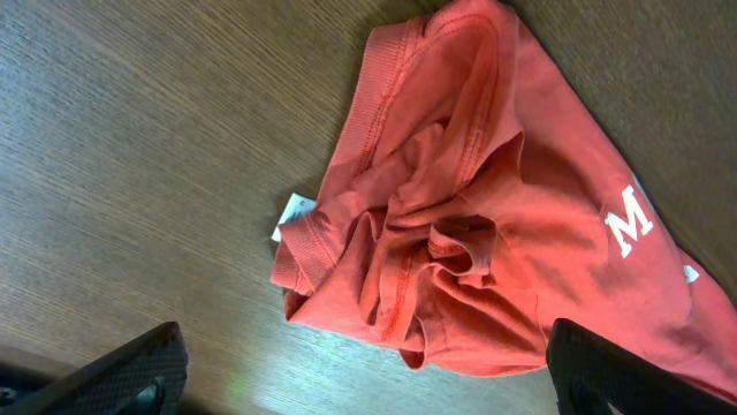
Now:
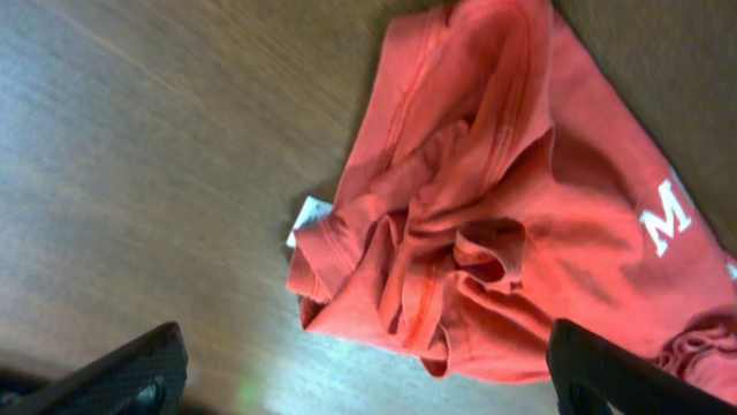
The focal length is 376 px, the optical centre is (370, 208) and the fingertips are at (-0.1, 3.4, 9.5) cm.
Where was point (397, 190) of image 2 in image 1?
[377, 188]
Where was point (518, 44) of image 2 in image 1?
[489, 55]
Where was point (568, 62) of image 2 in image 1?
[535, 73]
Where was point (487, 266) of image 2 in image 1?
[458, 259]
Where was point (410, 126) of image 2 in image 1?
[389, 128]
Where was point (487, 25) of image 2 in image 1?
[460, 37]
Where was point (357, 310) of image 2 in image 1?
[339, 302]
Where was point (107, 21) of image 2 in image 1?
[109, 31]
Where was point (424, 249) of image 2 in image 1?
[400, 242]
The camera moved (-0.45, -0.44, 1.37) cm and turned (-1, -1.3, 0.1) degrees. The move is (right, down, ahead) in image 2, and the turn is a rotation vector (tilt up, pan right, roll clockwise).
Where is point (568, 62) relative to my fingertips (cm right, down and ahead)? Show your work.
In image 1: (535, 73)
Lens distortion: small
With the camera's turn undone = (535, 73) rotated by (1, 1.3, -0.1) degrees = (546, 64)
Disparity in x = 546 - 568 = -22 px
Pixels from centre = 546 - 370 = 176 px
Depth = (focal length * move right - pixels from centre * move ahead) / disparity = (376 * (-0.45) - 176 * 1.37) / (-22) = (-169.2 - 241.12) / (-22) = -410.32 / (-22) = 18.7 cm
Right of the camera = (x - centre x) * depth / focal length = (568 - 370) * 18.7 / 376 = 9.8 cm
Down from the camera = (y - centre y) * depth / focal length = (62 - 208) * 18.7 / 376 = -7.3 cm
Offset = (right, down, depth) - fingertips = (9.8, -7.3, 18.7) - (-0.1, 3.4, 9.5) = (9.9, -10.7, 9.2) cm
Would the fingertips close on that exact spot? no
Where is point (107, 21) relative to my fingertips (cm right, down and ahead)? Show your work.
In image 1: (109, 31)
Lens distortion: small
With the camera's turn undone = (109, 31) rotated by (1, 1.3, -0.1) degrees = (119, 26)
Disparity in x = 119 - 107 = 12 px
Pixels from centre = 119 - 370 = -251 px
Depth = (focal length * move right - pixels from centre * move ahead) / disparity = (376 * (-0.45) - (-251) * 1.37) / 12 = (-169.2 - (-343.87)) / 12 = 174.67 / 12 = 14.6 cm
Right of the camera ~ -10.4 cm
Down from the camera ~ -7.4 cm
Offset = (right, down, depth) - fingertips = (-10.4, -7.4, 14.6) - (-0.1, 3.4, 9.5) = (-10.3, -10.8, 5.1) cm
Would the fingertips close on that exact spot? no
